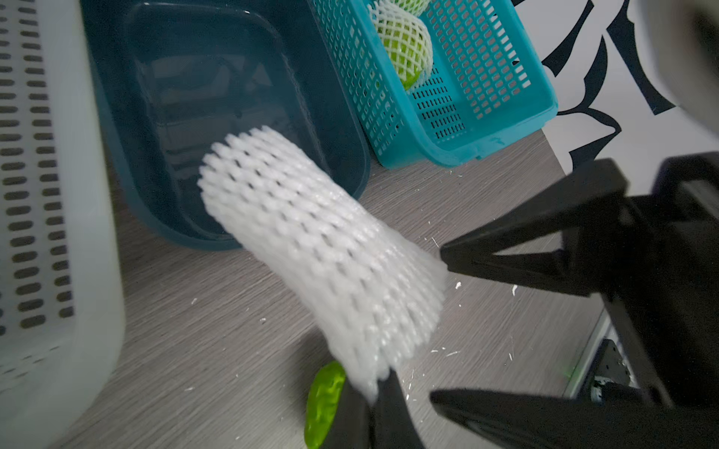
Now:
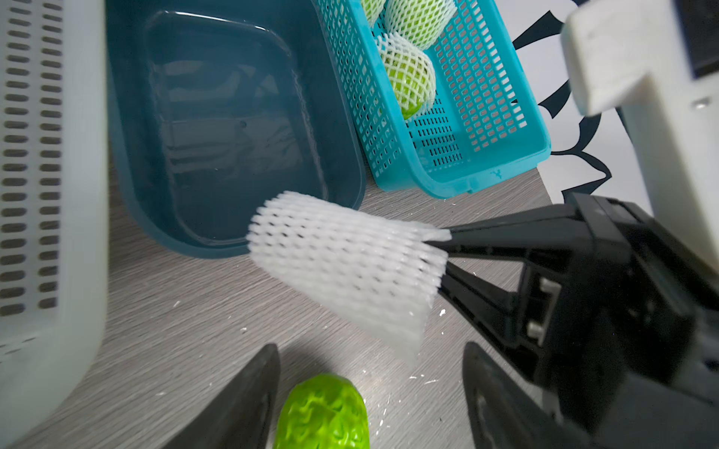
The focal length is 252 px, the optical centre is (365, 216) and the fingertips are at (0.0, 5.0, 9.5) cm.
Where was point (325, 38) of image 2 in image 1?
[313, 13]
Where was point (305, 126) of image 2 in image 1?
[301, 111]
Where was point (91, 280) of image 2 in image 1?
[105, 285]
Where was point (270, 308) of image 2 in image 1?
[286, 296]
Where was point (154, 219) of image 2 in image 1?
[160, 217]
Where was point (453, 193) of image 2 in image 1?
[460, 162]
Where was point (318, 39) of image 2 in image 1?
[306, 15]
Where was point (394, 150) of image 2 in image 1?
[395, 124]
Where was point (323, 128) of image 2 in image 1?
[321, 111]
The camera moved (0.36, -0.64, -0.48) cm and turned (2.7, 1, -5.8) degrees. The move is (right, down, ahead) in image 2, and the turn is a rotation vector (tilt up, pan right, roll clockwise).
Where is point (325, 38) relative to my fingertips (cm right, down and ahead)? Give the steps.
In image 1: (313, 13)
Lens distortion: small
Corrected for the turn = (313, 13) rotated by (-2.7, -1, 5.8) degrees = (330, 27)
Disparity in y = 27 - 38 = -11 px
Pixels from centre = 27 - 216 = -189 px
Depth = (focal length · move down - pixels from centre · move ahead) / disparity = (252 · (-0.64) - (-189) · (-0.48)) / (-11) = (-161.28 - 90.72) / (-11) = -252 / (-11) = 22.9 cm
Right of the camera ≈ -3.7 cm
Down from the camera ≈ -15.2 cm
Offset = (right, down, depth) - fingertips = (-3.7, -15.2, 22.9) - (0.0, 5.0, 9.5) = (-3.7, -20.2, 13.4) cm
Between the fingers? no
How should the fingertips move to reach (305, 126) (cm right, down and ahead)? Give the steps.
In image 1: (301, 111)
Lens distortion: small
Corrected for the turn = (301, 111) rotated by (-2.7, -1, 5.8) degrees = (308, 118)
Disparity in y = 118 - 126 = -8 px, too small to triangulate
Depth ≈ 27.5 cm
Right of the camera ≈ -6.6 cm
Down from the camera ≈ -9.2 cm
Offset = (right, down, depth) - fingertips = (-6.6, -9.2, 27.5) - (0.0, 5.0, 9.5) = (-6.6, -14.2, 18.0) cm
Between the fingers? no
